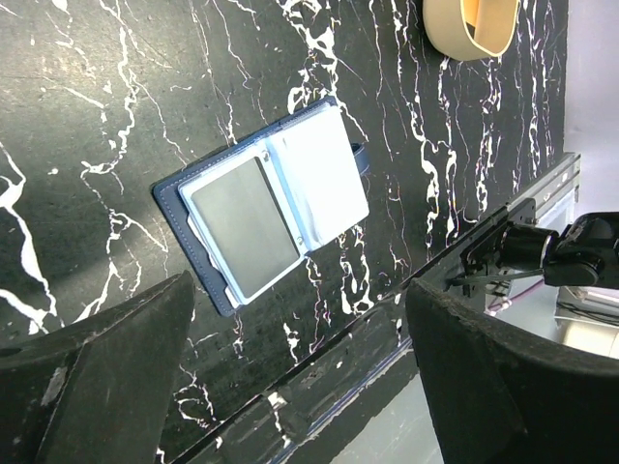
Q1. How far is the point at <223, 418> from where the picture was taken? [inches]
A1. 11.2

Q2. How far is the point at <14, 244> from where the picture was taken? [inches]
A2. 7.3

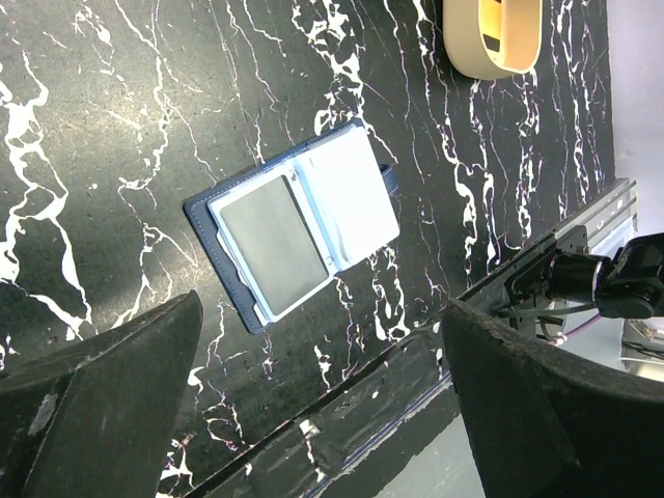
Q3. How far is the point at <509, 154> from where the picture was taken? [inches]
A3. 17.9

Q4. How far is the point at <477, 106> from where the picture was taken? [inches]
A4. 16.3

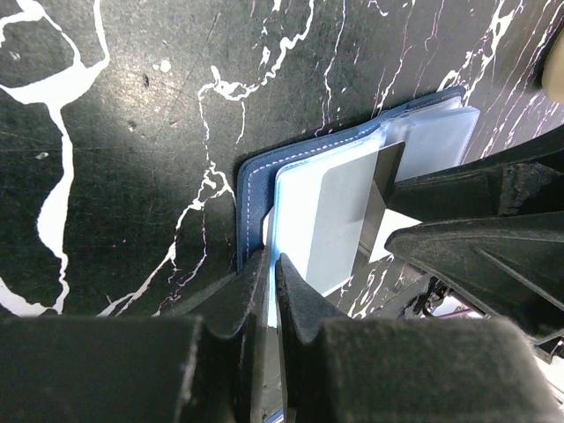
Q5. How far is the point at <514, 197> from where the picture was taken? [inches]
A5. 6.0

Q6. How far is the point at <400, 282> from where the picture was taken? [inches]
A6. 13.3

